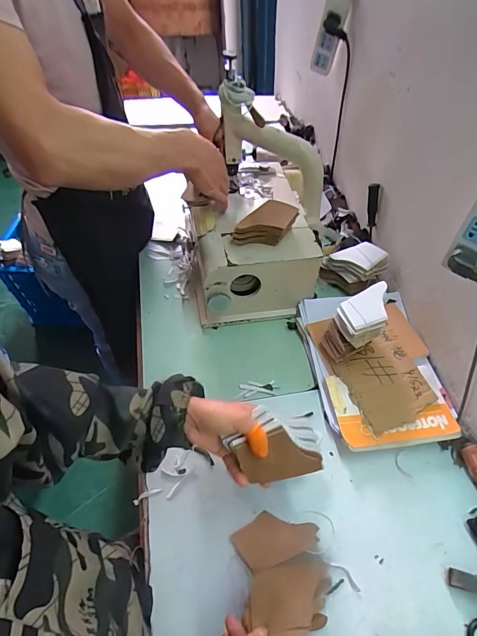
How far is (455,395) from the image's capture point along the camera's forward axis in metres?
0.607

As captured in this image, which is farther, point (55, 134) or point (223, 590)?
point (55, 134)

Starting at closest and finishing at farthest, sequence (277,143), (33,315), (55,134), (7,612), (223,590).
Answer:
(7,612)
(223,590)
(55,134)
(277,143)
(33,315)

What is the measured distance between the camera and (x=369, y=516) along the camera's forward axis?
1.622 feet

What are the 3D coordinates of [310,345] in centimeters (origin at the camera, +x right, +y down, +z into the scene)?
(14.4, 5.8, 70.0)

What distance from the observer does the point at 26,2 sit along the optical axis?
1.819 ft

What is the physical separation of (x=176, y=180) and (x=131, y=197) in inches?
4.86

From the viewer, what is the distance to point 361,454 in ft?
1.845

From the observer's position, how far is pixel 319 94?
105.5 centimetres

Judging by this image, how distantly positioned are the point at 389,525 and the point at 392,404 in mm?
195

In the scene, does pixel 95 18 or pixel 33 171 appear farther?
pixel 95 18

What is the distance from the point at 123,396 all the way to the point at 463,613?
20.82 inches

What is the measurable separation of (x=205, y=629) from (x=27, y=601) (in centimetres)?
27.5

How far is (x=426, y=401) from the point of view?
59.2 centimetres

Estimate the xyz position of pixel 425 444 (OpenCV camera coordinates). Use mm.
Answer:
(320, 217, 567)

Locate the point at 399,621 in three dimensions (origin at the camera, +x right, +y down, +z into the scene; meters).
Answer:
(0.213, 0.402, 0.407)

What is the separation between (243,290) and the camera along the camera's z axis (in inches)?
29.18

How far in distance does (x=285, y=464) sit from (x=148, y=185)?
0.722m

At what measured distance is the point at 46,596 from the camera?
25.9cm

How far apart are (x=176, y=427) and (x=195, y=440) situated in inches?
1.71

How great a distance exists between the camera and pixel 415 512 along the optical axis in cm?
49.6

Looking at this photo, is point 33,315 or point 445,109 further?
point 33,315

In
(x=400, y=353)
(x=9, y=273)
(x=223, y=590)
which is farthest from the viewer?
(x=9, y=273)
